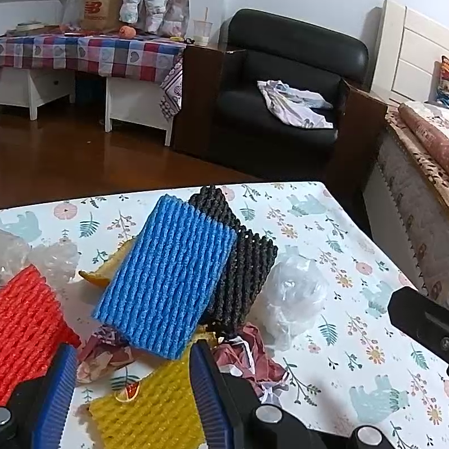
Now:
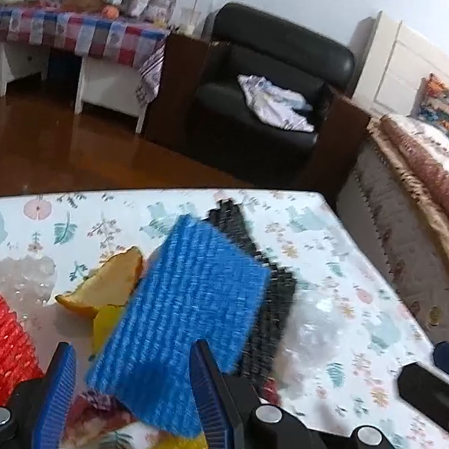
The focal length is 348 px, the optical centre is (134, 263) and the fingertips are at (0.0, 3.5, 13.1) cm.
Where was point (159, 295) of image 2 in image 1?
[142, 253]
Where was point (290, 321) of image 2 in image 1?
[271, 280]
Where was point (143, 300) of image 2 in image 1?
[130, 258]
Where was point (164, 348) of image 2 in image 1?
[147, 290]
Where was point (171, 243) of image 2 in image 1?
[152, 216]
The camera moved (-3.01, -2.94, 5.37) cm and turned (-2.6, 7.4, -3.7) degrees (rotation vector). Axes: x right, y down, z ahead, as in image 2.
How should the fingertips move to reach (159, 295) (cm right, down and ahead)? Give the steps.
Same point in image 1: (142, 253)
Lens distortion: small
Without the rotation = (142, 253) rotated by (2.6, -7.4, 3.7) degrees = (98, 236)
Shift in x = 98 - 159 = -61 px
Pixels from centre = 98 - 134 = -36 px
Depth = (focal length * move right - pixels from centre * move ahead) / shift = (348 * (-3.01) - (-36) * 5.37) / (-61) = (-1047.48 - (-193.32)) / (-61) = -854.16 / (-61) = 14.0 cm
Right of the camera = (x - centre x) * depth / focal length = (159 - 134) * 14.0 / 348 = 1.0 cm
Down from the camera = (y - centre y) * depth / focal length = (295 - 263) * 14.0 / 348 = 1.3 cm
Offset = (right, down, depth) - fingertips = (1.0, 1.3, 14.0) - (0.0, 3.5, 13.1) = (1.0, -2.2, 0.9) cm
Is that point where the fingertips would close? no
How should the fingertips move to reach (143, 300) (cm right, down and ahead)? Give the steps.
Same point in image 1: (130, 258)
Lens distortion: small
Without the rotation = (130, 258) rotated by (2.6, -7.4, 3.7) degrees = (86, 240)
Shift in y = 240 - 300 = -60 px
Pixels from centre = 240 - 263 = -23 px
Depth = (focal length * move down - pixels from centre * move ahead) / shift = (348 * (-2.94) - (-23) * 5.37) / (-60) = (-1023.12 - (-123.51)) / (-60) = -899.61 / (-60) = 15.0 cm
Right of the camera = (x - centre x) * depth / focal length = (143 - 134) * 15.0 / 348 = 0.4 cm
Down from the camera = (y - centre y) * depth / focal length = (300 - 263) * 15.0 / 348 = 1.6 cm
Offset = (right, down, depth) - fingertips = (0.4, 1.6, 15.0) - (0.0, 3.5, 13.1) = (0.4, -1.9, 1.9) cm
Is that point where the fingertips would close? no
